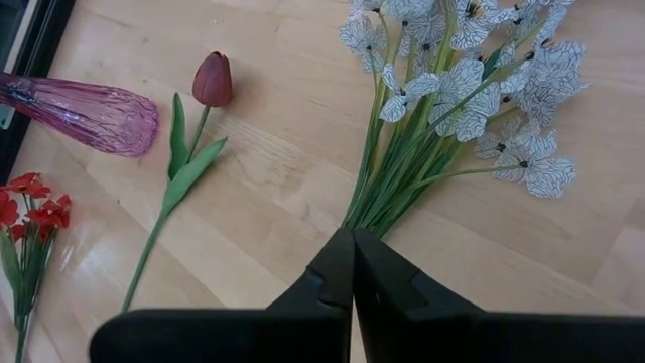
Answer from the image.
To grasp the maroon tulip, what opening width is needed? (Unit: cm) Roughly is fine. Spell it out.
three centimetres
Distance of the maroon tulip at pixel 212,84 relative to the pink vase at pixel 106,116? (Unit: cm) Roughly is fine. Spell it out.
twelve centimetres
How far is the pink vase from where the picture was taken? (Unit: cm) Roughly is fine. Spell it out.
thirty centimetres
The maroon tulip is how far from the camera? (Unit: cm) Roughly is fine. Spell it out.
twenty-seven centimetres
